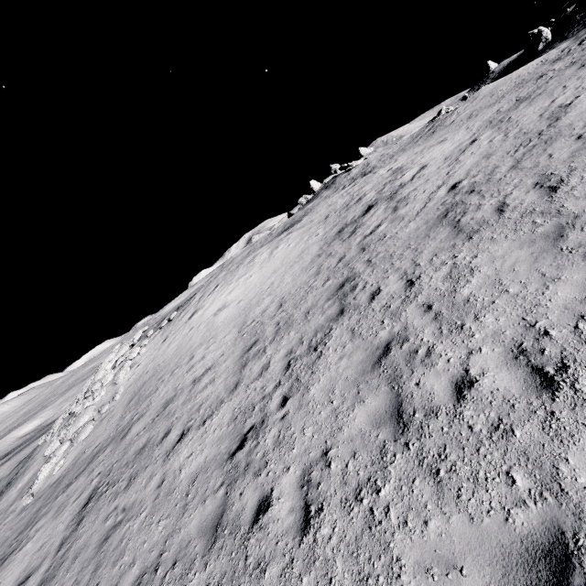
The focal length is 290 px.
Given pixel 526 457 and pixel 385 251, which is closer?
pixel 526 457

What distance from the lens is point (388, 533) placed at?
3824 mm

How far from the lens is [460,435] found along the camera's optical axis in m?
4.20

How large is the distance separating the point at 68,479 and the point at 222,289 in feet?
37.0

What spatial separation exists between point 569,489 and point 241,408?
6.92 meters

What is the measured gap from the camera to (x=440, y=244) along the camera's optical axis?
8.59m

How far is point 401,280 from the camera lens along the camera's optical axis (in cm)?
836

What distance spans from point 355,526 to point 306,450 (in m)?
1.72

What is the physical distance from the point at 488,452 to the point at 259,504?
4.00 metres

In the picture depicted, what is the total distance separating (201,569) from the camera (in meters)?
5.13

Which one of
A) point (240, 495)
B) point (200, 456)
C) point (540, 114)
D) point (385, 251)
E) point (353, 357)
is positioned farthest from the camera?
point (540, 114)

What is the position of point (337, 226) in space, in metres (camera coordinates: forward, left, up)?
(16.86, -2.56, 3.82)

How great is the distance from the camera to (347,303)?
919cm

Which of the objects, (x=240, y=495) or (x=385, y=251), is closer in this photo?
(x=240, y=495)

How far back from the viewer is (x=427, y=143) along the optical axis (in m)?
25.5

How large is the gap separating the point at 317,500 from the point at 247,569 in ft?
4.89

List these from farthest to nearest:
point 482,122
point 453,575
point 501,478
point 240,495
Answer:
1. point 482,122
2. point 240,495
3. point 501,478
4. point 453,575

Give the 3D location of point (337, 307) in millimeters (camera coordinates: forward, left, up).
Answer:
(9406, -1426, -456)

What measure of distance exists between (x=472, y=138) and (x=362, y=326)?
1406cm

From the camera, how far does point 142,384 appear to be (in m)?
15.1

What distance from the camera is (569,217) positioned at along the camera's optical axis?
6.20m

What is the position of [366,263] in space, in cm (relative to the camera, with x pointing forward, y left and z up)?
(1066, -268, 108)

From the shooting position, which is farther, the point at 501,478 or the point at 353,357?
the point at 353,357
